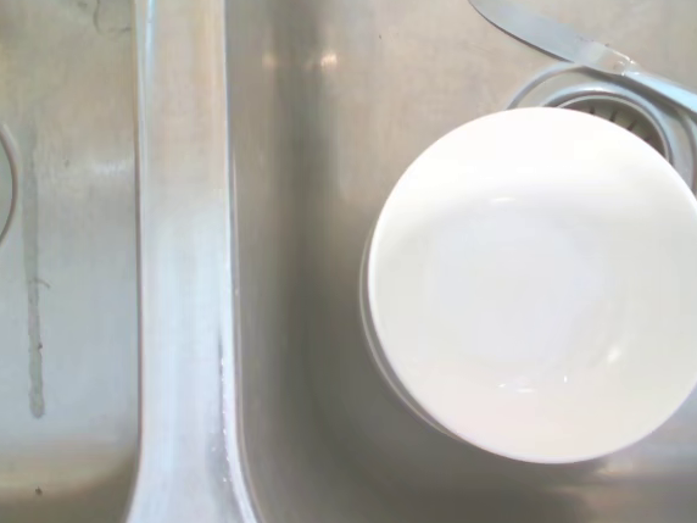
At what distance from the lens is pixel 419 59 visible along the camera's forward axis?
412 mm

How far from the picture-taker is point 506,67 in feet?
1.353

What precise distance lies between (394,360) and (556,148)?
115 mm

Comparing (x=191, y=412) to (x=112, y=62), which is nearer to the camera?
(x=191, y=412)

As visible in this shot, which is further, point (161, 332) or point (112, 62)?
point (112, 62)

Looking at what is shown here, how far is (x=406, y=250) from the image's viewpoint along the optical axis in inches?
12.55

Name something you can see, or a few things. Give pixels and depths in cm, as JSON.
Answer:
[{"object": "white bowl", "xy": [542, 284], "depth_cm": 32.8}]

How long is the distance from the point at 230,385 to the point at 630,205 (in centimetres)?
19.8

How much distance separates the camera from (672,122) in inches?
16.19

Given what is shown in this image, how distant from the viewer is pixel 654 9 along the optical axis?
41.5 cm

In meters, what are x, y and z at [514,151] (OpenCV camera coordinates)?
(0.072, -0.047, 0.317)

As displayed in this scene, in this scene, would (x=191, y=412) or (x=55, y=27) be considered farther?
(x=55, y=27)

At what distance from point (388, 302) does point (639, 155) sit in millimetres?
127

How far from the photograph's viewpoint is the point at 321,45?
0.412 m

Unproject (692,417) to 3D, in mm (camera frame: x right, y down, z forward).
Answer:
(189, 86, 404)

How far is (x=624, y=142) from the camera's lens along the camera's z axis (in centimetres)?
32.0

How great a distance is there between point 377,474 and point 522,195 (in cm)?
17.3

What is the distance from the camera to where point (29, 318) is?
0.404m
